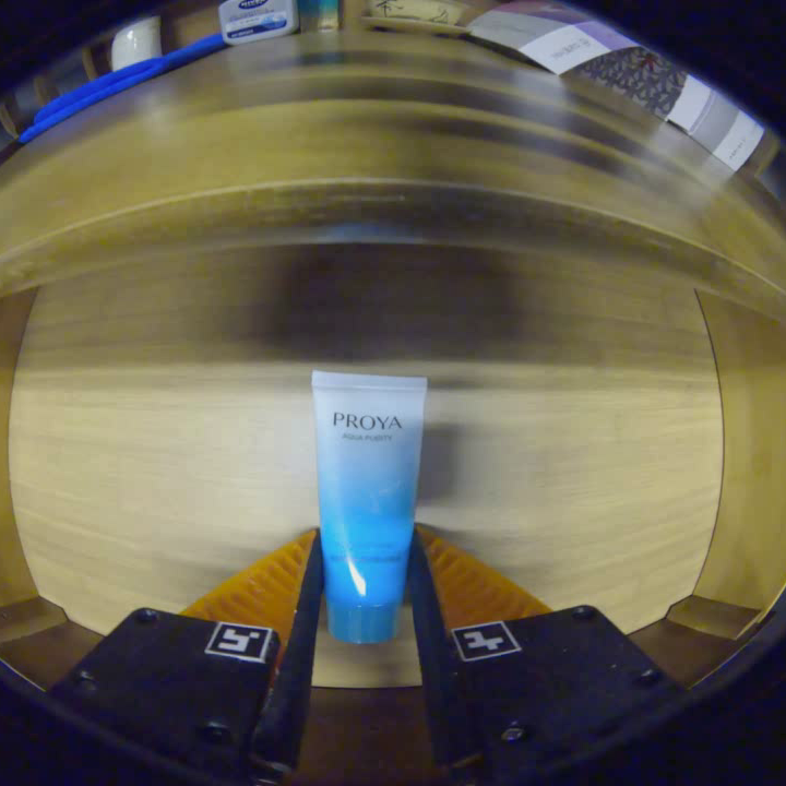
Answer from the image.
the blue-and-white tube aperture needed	0.032 metres
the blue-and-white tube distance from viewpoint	0.107 metres
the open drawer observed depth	0.132 metres
